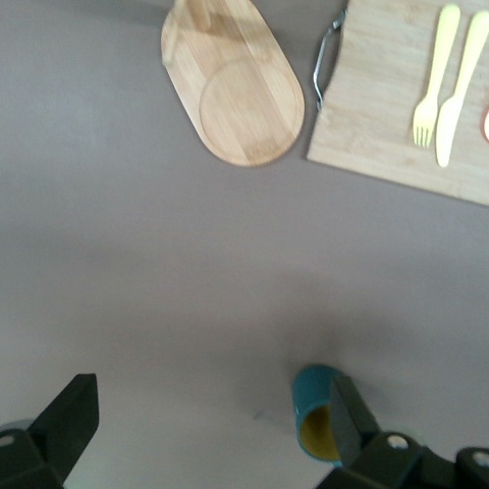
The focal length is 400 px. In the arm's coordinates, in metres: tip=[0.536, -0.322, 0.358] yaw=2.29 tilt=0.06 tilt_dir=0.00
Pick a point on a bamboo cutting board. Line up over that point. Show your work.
Bamboo cutting board: pixel (363, 129)
Spot straight below the gripper: (241, 259)
Error right in the image ≈ 0.152 m
Error up in the image ≈ 0.161 m
Image right, in the arm's axes = (cos(yaw), sin(yaw)) = (cos(2.29), sin(2.29)) = (-0.659, 0.752)
Image up, in the arm's axes = (-sin(yaw), cos(yaw)) = (-0.752, -0.659)
Move = error right × image right + error up × image up = 0.152 × (-0.659, 0.752) + 0.161 × (-0.752, -0.659) = (-0.221, 0.008) m
New position = tip + move = (0.536, -0.322) + (-0.221, 0.008) = (0.315, -0.314) m
Distance to move = √((-0.221)² + 0.008²) = 0.221 m
Already lined up (within 0.02 m)? 0.221 ≥ 0.02, so no
